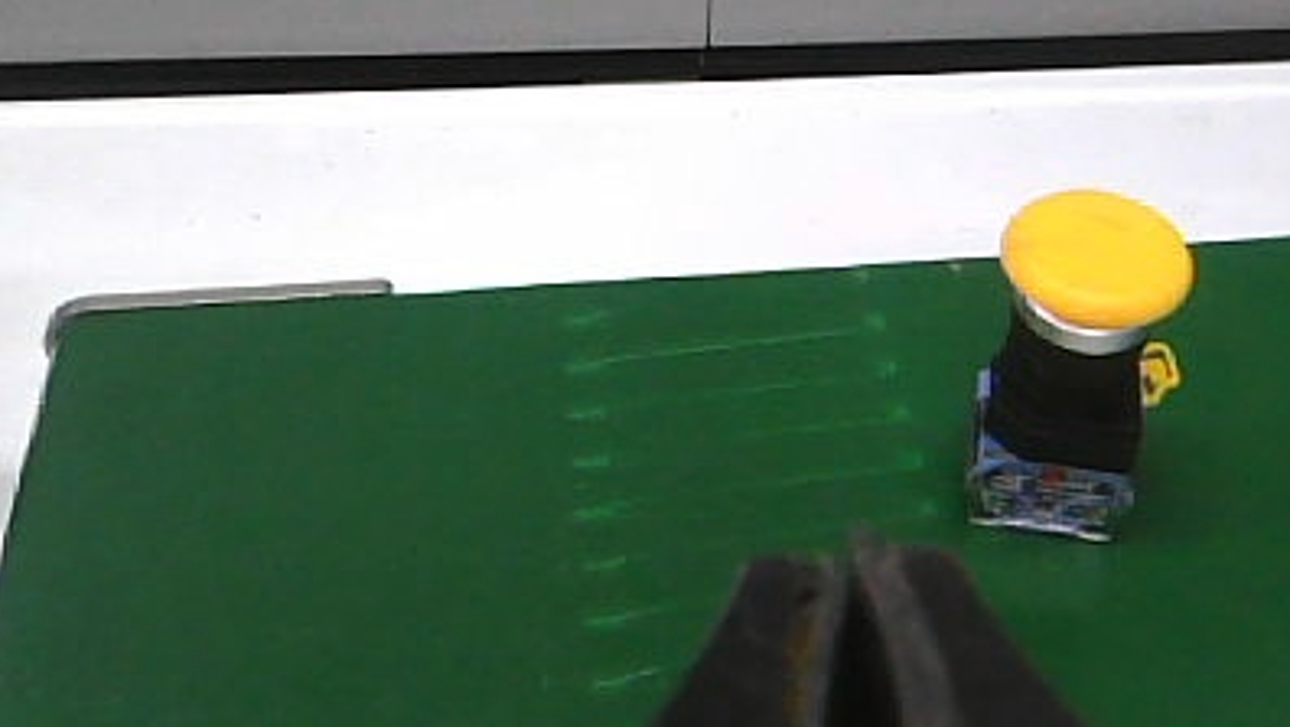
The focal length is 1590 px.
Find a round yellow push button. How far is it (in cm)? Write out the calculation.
Pixel: (1089, 255)
Endpoints: (1004, 259), (1190, 259)
Apparent size = 1190 − 1004 = 186 px
Real size ≈ 3.7 cm
Depth = focal length × real size ÷ apparent size = 1590 × 3.7 ÷ 186 = 31.6 cm
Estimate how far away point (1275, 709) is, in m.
0.329
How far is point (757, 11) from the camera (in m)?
0.583
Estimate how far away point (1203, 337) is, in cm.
40.9
